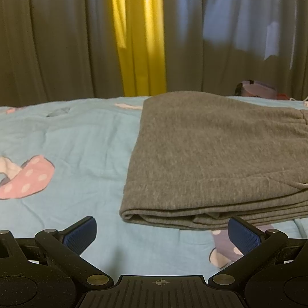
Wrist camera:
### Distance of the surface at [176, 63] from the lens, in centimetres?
approximately 119.1 cm

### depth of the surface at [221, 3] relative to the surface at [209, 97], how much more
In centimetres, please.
approximately 60.2 cm

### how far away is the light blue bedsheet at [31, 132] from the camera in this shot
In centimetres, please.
approximately 44.1 cm

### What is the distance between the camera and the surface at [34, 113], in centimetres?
approximately 54.4 cm

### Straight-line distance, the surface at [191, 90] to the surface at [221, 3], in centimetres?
approximately 62.0 cm

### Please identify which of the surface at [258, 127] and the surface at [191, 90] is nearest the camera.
the surface at [258, 127]

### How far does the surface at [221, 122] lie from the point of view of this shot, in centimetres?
approximately 35.6 cm

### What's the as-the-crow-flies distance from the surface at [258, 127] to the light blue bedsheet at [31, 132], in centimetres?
approximately 47.8 cm

